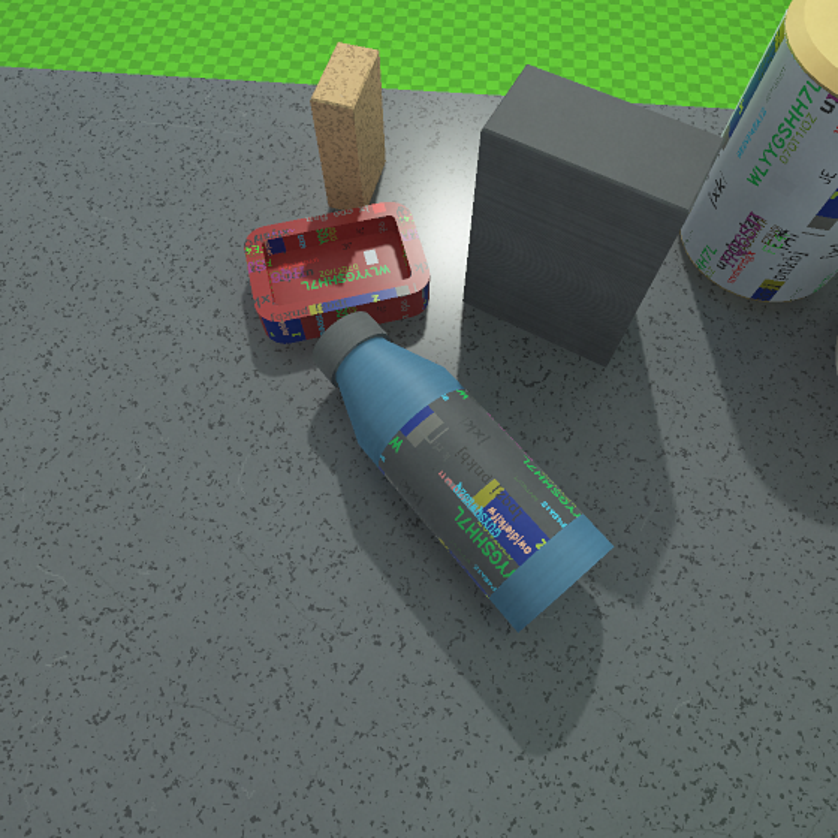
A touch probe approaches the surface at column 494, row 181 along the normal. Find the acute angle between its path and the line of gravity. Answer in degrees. 90°
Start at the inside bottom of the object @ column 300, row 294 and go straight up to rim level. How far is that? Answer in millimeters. 11mm
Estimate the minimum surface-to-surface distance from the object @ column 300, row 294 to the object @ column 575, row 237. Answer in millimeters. 15mm
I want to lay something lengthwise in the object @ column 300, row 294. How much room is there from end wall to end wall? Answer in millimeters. 61mm
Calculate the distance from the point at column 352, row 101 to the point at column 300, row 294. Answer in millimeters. 83mm
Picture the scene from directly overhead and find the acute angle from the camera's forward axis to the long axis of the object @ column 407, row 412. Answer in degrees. 40°
